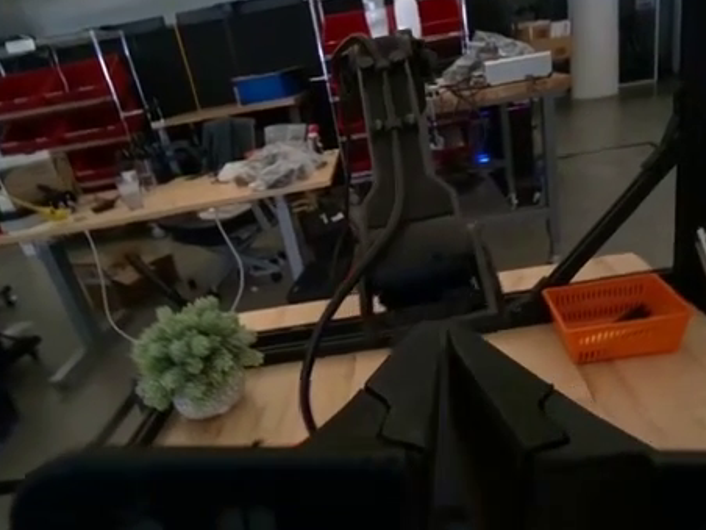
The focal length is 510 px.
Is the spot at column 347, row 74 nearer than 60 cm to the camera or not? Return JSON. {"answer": true}
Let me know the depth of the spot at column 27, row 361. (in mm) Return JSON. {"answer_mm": 2899}
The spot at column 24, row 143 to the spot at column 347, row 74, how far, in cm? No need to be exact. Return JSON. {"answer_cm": 487}
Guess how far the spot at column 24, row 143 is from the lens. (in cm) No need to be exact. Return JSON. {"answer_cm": 441}
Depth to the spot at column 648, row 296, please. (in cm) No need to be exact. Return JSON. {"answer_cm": 65}
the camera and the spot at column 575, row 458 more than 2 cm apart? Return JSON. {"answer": true}
